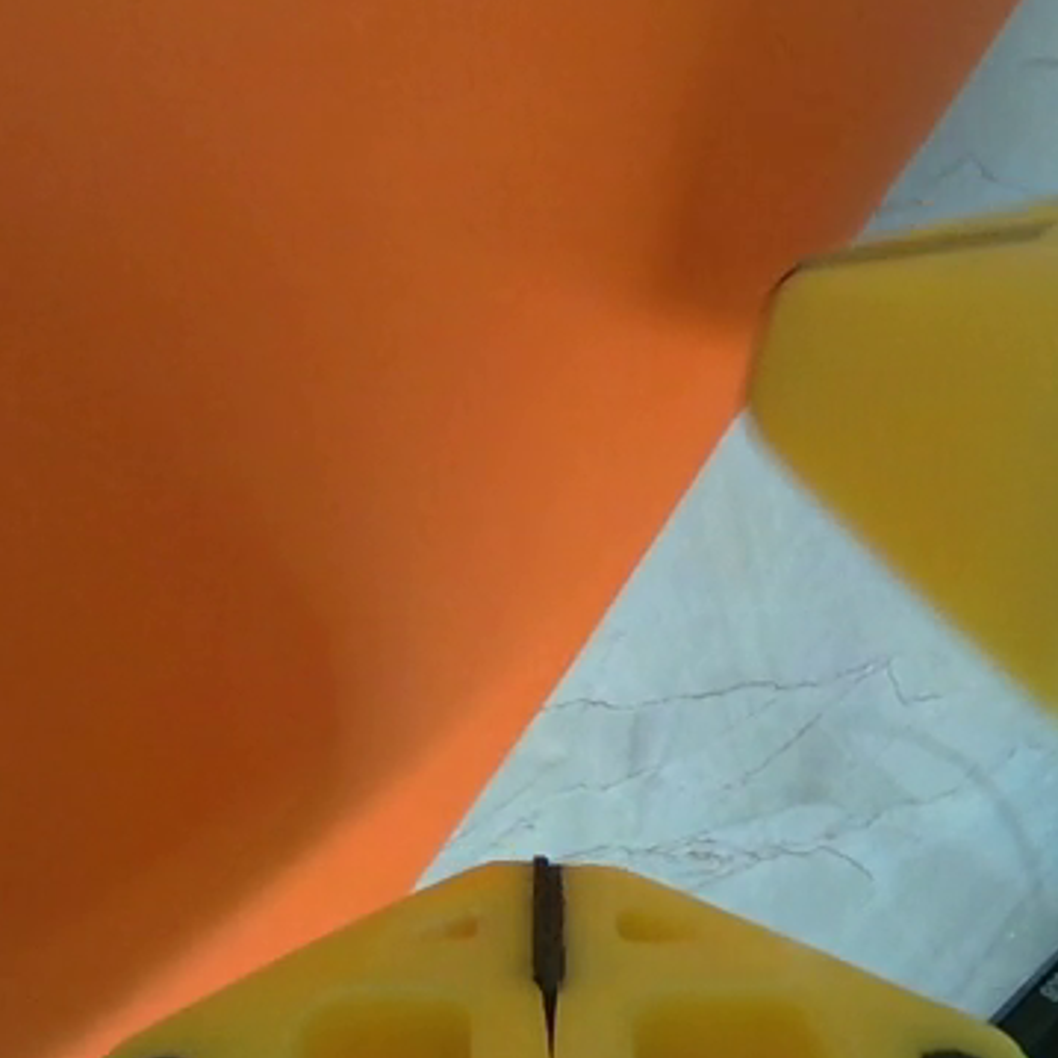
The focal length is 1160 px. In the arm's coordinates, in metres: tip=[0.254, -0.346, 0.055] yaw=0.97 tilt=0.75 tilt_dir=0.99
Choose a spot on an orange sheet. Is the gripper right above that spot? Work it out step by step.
Orange sheet: at (207, 225)
Where the gripper would land: (315, 744)
Error right in the image ≈ -0.007 m
Error up in the image ≈ 0.052 m
Image right, in the arm's axes = (cos(yaw), sin(yaw)) = (cos(0.97), sin(0.97)) = (0.565, 0.825)
Image up, in the arm's axes = (-sin(yaw), cos(yaw)) = (-0.825, 0.565)
Move = error right * image right + error up * image up = -0.007 * (0.565, 0.825) + 0.052 * (-0.825, 0.565) = (-0.047, 0.024) m
Goal = tip + move = (0.254, -0.346) + (-0.047, 0.024) = (0.207, -0.322) m
Length of the move = sqrt((-0.047)^2 + 0.024^2) = 0.053 m
Lined up (within 0.02 m)? 0.053 >= 0.02, so no
